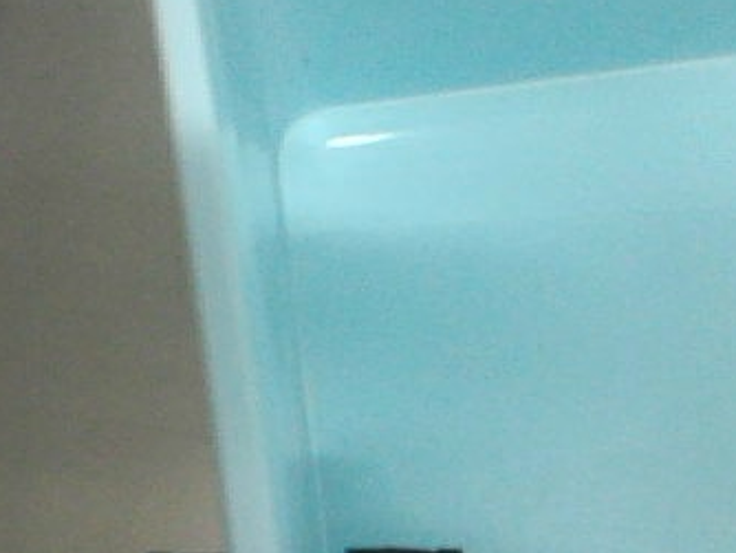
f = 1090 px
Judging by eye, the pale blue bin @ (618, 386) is 189 millimetres from the camera.
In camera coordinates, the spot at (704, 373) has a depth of 190 millimetres.
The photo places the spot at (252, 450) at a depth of 90 millimetres.
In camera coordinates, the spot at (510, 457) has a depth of 183 millimetres.
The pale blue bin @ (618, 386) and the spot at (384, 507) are 45 millimetres apart.
